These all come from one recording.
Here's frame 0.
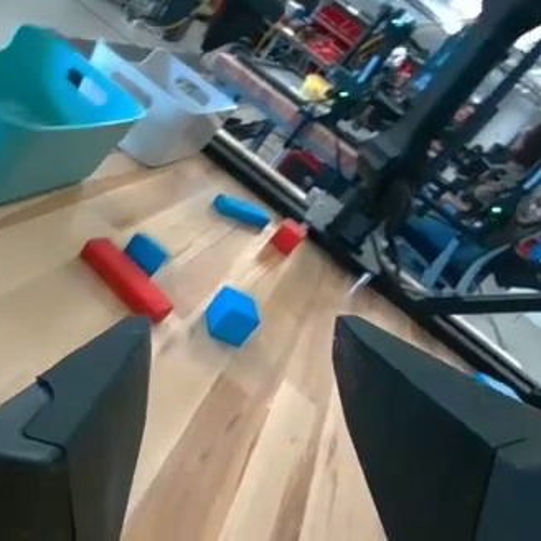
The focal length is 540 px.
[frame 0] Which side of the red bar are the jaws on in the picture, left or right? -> Right
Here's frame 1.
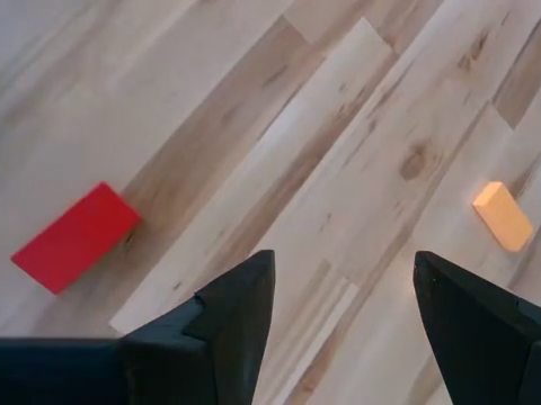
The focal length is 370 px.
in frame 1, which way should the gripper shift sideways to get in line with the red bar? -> Left
